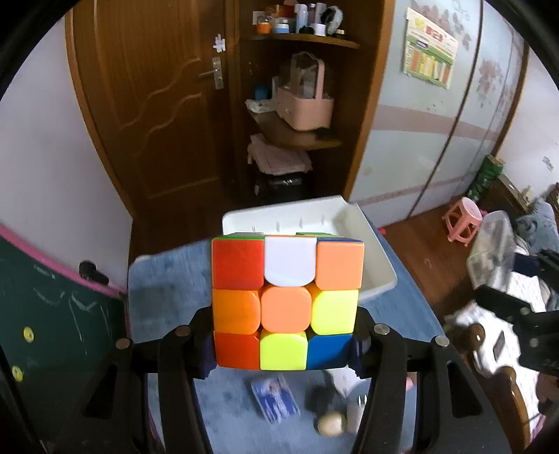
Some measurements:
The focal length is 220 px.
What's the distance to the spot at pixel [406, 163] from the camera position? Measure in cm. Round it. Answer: That's 93 cm.
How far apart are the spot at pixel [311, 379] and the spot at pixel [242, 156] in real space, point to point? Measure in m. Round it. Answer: 1.23 m
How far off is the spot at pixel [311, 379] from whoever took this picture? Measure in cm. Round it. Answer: Approximately 32 cm.
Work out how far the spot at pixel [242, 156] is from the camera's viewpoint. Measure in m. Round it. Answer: 1.26 m from the camera.
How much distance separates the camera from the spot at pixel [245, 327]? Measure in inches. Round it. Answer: That's 3 in.
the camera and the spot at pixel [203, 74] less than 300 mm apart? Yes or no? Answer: No.
